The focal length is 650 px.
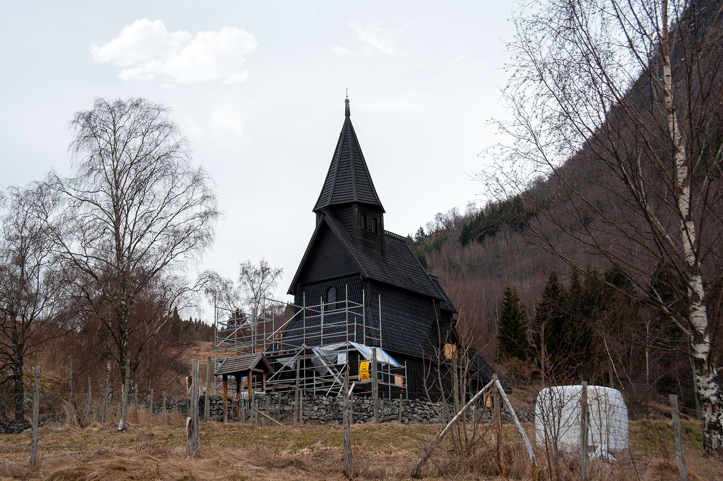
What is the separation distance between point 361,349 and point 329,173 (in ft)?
36.5

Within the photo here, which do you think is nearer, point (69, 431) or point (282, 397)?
point (69, 431)

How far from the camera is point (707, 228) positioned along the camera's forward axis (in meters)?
12.5

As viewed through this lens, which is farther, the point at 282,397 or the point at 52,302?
the point at 52,302

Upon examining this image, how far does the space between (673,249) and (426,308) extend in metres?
21.7

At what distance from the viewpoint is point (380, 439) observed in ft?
51.4

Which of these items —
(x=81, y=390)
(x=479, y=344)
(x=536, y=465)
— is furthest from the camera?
(x=479, y=344)

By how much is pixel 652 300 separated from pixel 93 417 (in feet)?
61.5

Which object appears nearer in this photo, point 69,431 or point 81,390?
point 69,431

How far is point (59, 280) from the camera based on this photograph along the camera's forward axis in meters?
25.3

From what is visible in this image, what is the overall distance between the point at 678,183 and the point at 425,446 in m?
6.44

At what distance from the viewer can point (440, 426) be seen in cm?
1188

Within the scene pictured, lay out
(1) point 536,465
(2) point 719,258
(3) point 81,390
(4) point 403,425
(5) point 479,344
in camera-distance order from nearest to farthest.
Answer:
(1) point 536,465, (2) point 719,258, (4) point 403,425, (3) point 81,390, (5) point 479,344

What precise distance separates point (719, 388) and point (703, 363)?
0.50 m

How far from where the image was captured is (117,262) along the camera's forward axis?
25969 millimetres

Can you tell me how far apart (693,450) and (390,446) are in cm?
586

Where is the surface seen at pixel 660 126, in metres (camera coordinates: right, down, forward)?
(5.33, -2.03, 11.60)

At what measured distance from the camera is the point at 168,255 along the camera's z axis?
2691 centimetres

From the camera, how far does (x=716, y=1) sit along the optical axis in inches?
445

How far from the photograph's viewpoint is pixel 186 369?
50250mm

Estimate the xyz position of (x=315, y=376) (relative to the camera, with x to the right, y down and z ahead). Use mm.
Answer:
(-1911, 5633, 27000)

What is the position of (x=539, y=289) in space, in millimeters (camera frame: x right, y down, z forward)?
(3847, 1070, 14086)

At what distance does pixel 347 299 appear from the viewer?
2889cm
